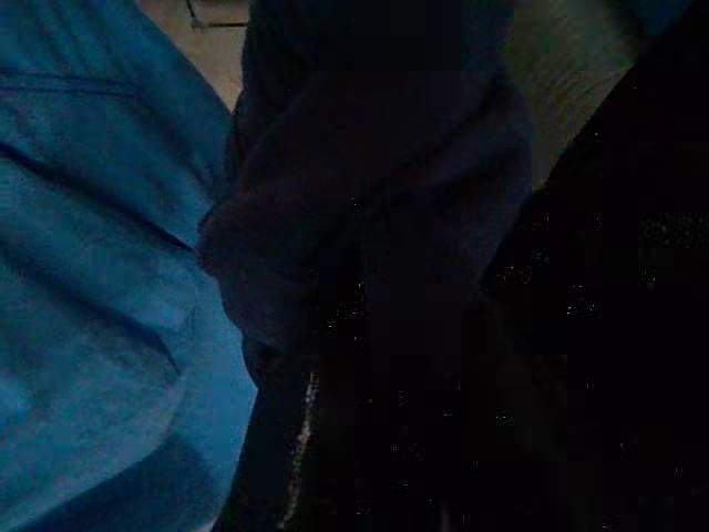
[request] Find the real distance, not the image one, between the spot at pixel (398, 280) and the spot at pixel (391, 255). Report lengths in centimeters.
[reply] 0.4 centimeters.
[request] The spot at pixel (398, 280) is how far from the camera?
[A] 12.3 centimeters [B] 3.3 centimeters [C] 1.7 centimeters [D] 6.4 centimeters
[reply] D
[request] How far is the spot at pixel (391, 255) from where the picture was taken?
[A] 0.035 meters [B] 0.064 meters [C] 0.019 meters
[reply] B
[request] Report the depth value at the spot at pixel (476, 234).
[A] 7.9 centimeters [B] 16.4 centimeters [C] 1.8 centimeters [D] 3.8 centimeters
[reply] A
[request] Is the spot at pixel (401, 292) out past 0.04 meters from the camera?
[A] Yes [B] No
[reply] A
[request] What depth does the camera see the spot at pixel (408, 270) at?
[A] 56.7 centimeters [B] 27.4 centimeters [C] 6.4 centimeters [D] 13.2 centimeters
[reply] C
